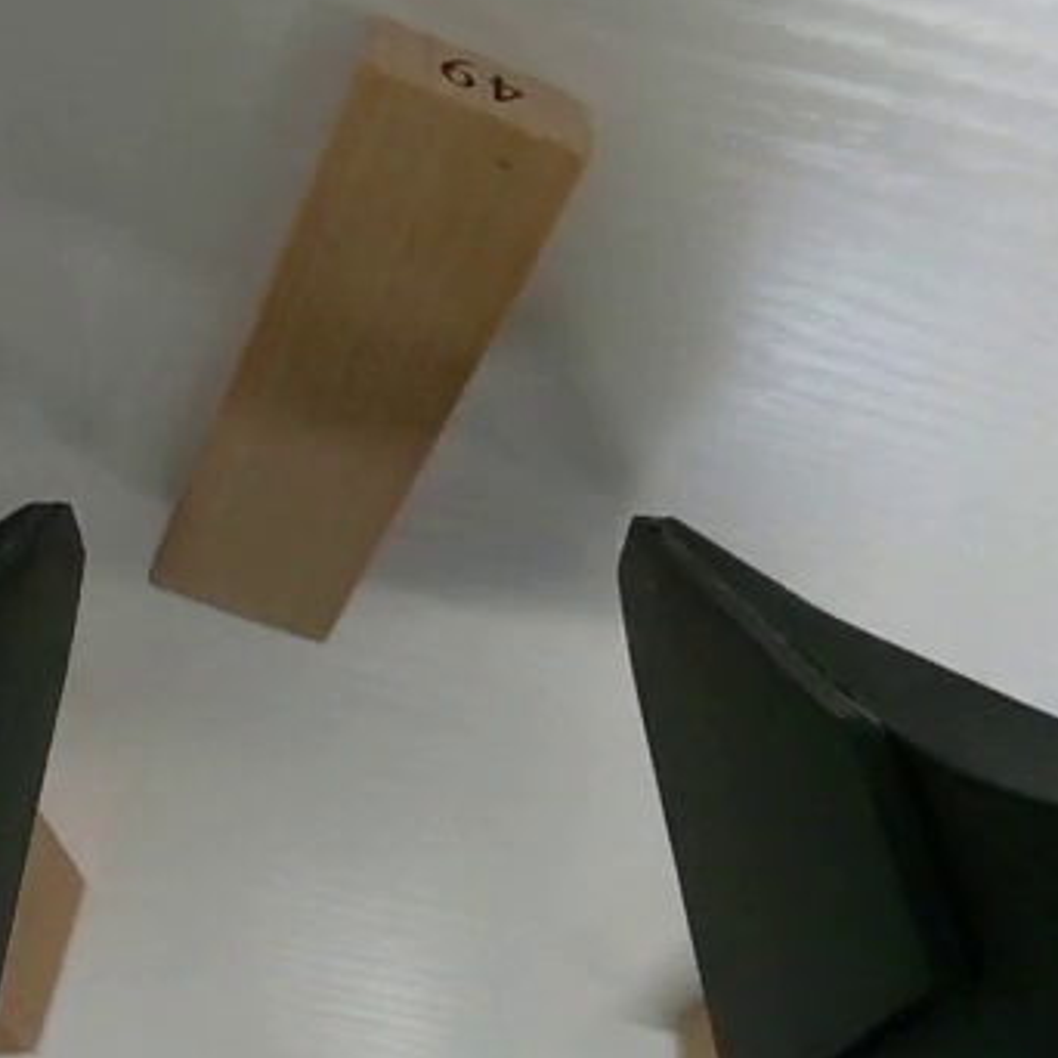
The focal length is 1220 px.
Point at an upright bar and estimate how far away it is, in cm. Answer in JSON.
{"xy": [378, 326], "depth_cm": 13.2}
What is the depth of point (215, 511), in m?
0.15
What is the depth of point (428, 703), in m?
0.18
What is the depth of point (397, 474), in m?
0.14
